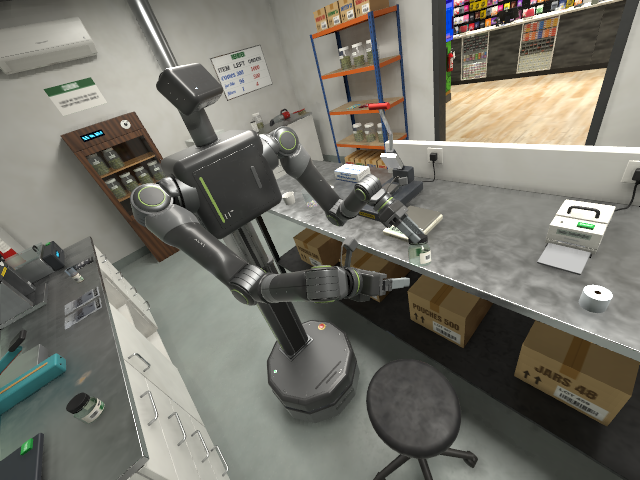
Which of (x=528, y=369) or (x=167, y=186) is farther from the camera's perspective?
(x=528, y=369)

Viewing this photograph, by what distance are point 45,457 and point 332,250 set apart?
1.666 m

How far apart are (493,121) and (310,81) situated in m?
2.994

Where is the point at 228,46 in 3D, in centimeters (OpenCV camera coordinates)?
(-124.6, -263.4, 372.5)

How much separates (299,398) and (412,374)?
64.4 cm

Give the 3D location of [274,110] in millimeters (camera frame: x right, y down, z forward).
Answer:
(-735, -2092, 4421)

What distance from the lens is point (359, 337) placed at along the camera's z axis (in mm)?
1890

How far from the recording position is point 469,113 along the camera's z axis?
16.467 ft

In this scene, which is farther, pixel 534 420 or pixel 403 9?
pixel 403 9

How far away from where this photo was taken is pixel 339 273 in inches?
22.75

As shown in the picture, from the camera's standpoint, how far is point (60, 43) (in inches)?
102.47

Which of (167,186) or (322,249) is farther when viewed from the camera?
(322,249)

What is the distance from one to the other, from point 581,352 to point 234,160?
1.409 metres

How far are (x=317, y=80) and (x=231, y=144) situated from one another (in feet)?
12.668

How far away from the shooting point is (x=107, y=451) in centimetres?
77.7

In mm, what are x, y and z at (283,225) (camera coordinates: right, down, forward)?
(-459, -182, 3442)

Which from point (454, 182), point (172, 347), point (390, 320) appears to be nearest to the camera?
point (454, 182)

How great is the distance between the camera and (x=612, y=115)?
2.115m

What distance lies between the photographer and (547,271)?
0.877 meters

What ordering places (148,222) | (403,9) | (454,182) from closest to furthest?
(148,222), (454,182), (403,9)

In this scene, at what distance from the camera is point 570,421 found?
1.053 m

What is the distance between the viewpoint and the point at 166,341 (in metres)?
2.339

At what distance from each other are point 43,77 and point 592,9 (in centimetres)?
822.1
